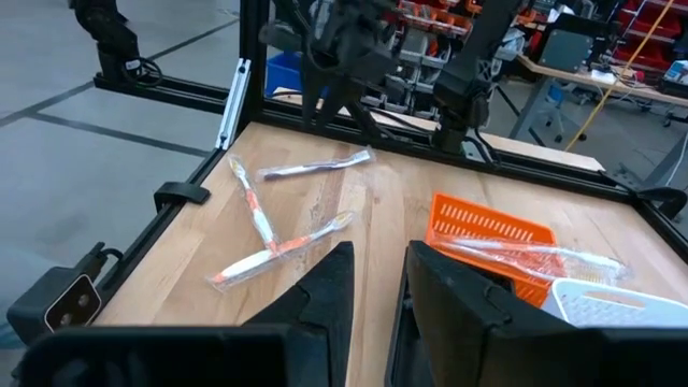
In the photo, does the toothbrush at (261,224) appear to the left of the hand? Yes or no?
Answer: yes
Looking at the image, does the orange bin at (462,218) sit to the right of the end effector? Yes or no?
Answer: yes
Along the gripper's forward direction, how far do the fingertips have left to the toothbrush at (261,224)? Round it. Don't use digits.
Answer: eleven inches
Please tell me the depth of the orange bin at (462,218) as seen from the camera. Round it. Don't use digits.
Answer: seventeen inches
